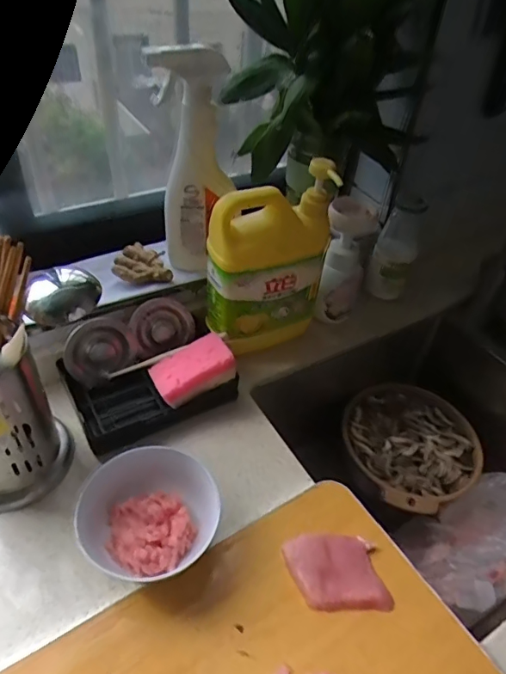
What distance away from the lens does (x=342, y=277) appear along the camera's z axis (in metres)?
0.692

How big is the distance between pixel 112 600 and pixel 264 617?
0.446ft

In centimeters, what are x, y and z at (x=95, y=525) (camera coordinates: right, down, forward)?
(-14.4, 17.2, 45.2)

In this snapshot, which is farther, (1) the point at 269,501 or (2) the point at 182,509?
(1) the point at 269,501

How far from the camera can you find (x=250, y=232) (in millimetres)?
553

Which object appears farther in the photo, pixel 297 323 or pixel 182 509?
pixel 297 323

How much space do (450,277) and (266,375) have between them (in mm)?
505

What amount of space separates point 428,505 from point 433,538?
0.054m

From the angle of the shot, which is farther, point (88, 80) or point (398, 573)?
point (88, 80)

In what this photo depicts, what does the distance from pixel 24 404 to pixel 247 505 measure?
0.793 feet

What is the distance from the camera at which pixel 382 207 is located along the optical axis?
757 millimetres

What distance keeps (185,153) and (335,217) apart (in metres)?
0.200

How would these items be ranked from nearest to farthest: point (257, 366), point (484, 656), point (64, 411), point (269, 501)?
point (484, 656), point (269, 501), point (64, 411), point (257, 366)

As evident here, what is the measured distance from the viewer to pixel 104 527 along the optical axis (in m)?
0.457

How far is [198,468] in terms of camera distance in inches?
18.90

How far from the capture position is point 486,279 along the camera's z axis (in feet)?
2.561

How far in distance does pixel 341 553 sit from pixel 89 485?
24.3 cm

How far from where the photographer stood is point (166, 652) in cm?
40.5

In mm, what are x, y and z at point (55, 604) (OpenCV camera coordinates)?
(-175, 237, 438)

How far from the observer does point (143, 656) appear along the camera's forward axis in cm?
40.3

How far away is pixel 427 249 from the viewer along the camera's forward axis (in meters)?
0.925

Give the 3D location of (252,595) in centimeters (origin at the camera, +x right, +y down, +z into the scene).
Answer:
(0.0, 23.2, 44.5)

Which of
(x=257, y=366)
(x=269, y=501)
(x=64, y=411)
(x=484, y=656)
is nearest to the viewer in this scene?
(x=484, y=656)
